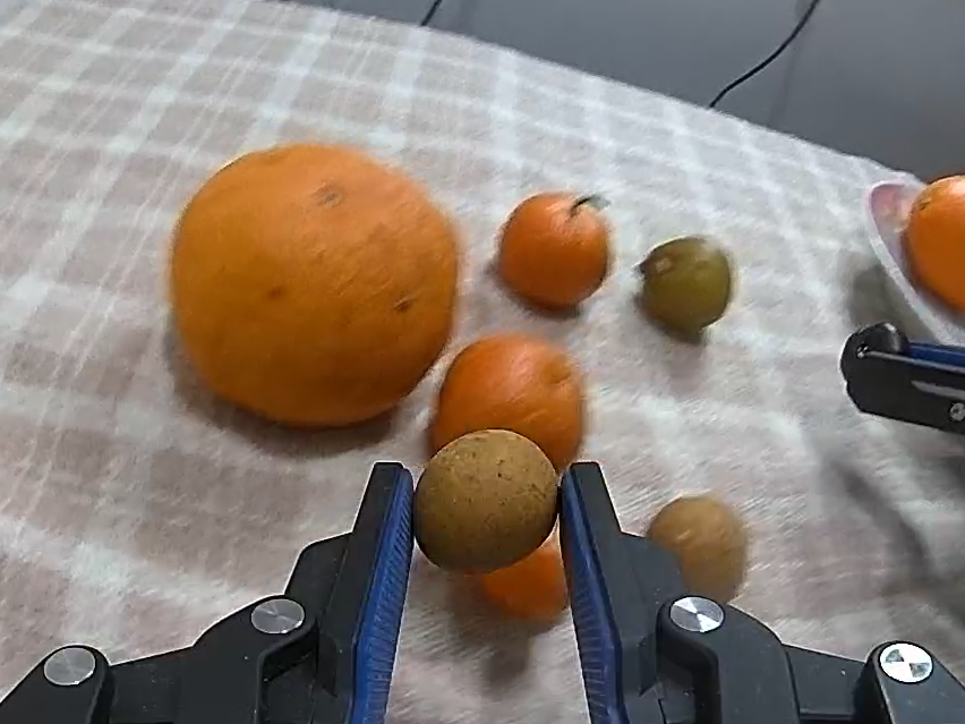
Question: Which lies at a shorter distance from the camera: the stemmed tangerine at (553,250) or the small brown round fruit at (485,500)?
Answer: The small brown round fruit

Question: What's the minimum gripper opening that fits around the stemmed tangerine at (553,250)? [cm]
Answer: ~3.7cm

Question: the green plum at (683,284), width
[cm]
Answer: ~3.6cm

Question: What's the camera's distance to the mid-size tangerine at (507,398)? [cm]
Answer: ~15.5cm

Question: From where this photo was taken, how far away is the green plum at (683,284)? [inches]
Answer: ~8.8in

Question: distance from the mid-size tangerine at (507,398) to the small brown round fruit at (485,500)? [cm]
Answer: ~4.6cm

